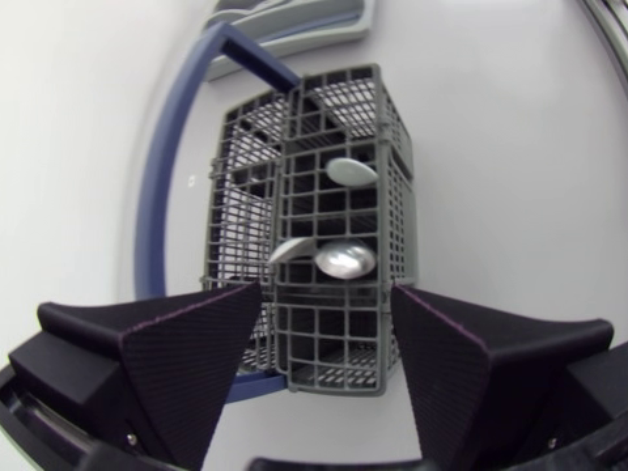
Kindly provide the distance between pixel (470, 151) and pixel (509, 17). Answer in cm.

Best guess: 20.8 centimetres.

Kindly provide the distance between pixel (212, 122) and pixel (510, 280). Answer in cm.

Best guess: 47.6 centimetres.

Kindly provide the distance between pixel (293, 16) and pixel (164, 106). Answer in cm.

Best guess: 37.1 centimetres.

Would you say pixel (510, 280) lies more than 50 centimetres from where the camera is?

no

what depth is pixel (470, 151) at
Answer in cm.

Roughly 24.9 centimetres.

